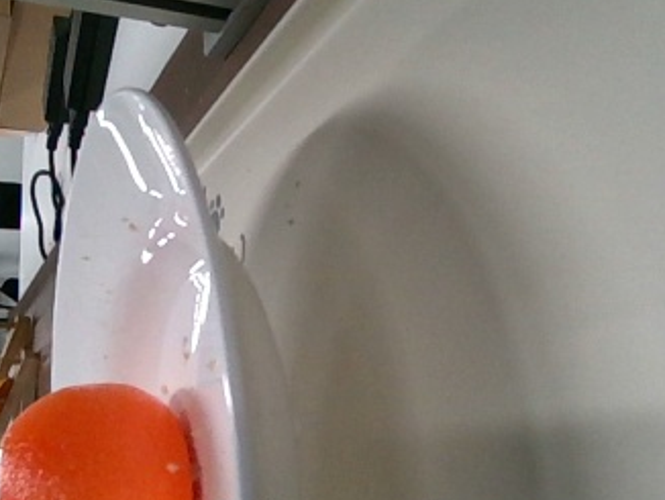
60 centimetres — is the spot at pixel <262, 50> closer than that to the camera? Yes.
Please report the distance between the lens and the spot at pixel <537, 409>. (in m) 0.155
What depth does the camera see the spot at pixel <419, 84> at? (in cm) 20.1
